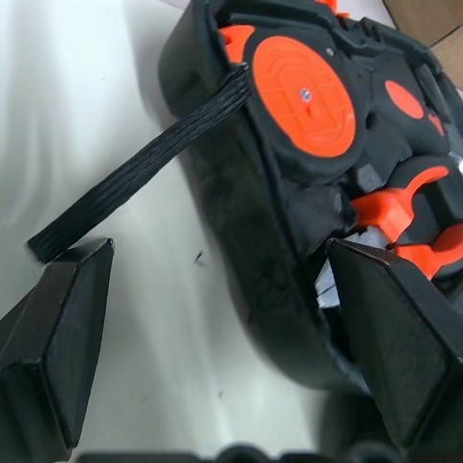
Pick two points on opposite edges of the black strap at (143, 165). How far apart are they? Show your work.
Physical span ~ 7.2 cm
Edge pixels: (35, 256), (247, 79)
Span in pixels = sqrt((247 - 35)**2 + (256 - 79)**2) = 276 px
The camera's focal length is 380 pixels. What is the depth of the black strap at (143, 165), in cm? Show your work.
Depth = focal length * physical span / span in pixels = 380 * 7.2 / 276 = 9.9 cm
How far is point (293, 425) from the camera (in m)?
0.120
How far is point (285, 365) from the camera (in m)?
0.117
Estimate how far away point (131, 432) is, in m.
0.091
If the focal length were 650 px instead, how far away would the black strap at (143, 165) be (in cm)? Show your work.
Depth = focal length * physical span / span in pixels = 650 * 7.2 / 276 = 17.0 cm
